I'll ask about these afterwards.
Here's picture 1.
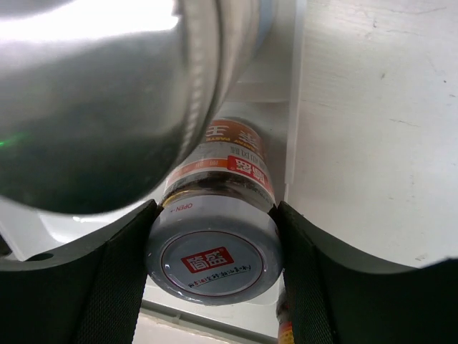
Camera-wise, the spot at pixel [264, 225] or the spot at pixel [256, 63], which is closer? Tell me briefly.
Going with the spot at pixel [264, 225].
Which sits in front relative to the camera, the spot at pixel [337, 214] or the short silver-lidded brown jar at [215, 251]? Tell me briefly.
the short silver-lidded brown jar at [215, 251]
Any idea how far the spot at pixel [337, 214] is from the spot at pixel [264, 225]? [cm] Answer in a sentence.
It comes to 13.6cm.
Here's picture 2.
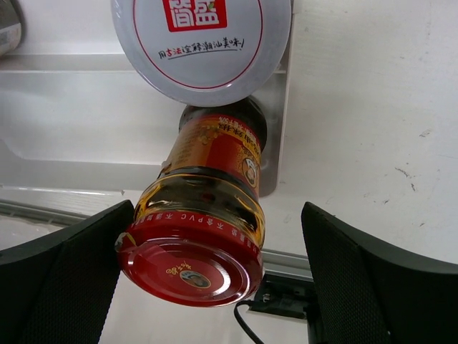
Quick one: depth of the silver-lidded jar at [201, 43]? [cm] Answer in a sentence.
The camera is 9.8cm from the silver-lidded jar at [201, 43].
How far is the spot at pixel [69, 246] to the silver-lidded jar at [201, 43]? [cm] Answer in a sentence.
I'd say 8.2cm.
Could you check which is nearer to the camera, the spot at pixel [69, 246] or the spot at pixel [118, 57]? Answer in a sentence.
It's the spot at pixel [69, 246].
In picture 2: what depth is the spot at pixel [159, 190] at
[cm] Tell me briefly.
11.8cm or so.
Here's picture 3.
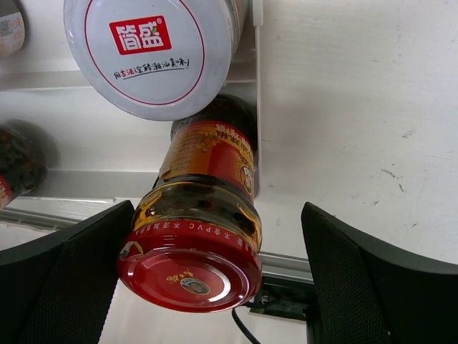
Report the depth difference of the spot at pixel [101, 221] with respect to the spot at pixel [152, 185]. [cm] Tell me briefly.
-15.5cm, approximately.
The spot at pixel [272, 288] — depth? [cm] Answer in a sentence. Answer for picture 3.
I'd estimate 38.2cm.
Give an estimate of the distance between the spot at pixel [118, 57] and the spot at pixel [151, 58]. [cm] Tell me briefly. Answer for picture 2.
Around 11.8cm.
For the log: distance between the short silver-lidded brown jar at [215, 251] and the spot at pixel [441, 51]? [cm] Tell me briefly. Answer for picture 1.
Roughly 16.1cm in a straight line.
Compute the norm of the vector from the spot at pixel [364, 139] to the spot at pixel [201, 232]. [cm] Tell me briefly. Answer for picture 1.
Best guess: 13.7cm.
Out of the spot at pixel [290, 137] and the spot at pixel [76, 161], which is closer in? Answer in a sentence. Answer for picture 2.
It's the spot at pixel [290, 137].
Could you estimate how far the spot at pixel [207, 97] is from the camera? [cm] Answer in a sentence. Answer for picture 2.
The spot at pixel [207, 97] sits about 11.1cm away.
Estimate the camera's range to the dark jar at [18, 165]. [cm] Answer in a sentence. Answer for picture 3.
Its depth is about 22.7cm.
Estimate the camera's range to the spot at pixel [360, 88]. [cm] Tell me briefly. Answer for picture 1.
Roughly 17.0cm.
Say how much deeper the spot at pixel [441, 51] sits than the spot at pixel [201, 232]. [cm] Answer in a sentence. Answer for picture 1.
The gap is 4.6cm.
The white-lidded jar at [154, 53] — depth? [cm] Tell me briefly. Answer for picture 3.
Depth: 10.3cm.
